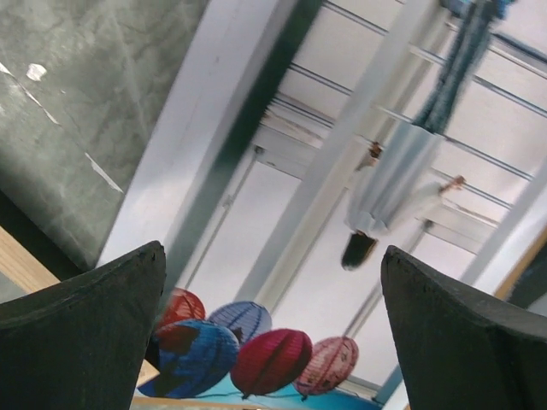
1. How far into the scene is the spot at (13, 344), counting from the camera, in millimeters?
68 mm, roughly.
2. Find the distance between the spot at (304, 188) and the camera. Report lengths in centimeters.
Its depth is about 21.2 cm.
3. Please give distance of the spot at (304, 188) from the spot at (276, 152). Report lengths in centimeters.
I get 2.9 cm.
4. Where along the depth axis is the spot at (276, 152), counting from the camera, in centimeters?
The spot at (276, 152) sits about 19.8 cm away.
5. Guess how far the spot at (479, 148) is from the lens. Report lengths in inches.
Its depth is about 9.5 in.
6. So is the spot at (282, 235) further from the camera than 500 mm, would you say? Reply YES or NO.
NO.
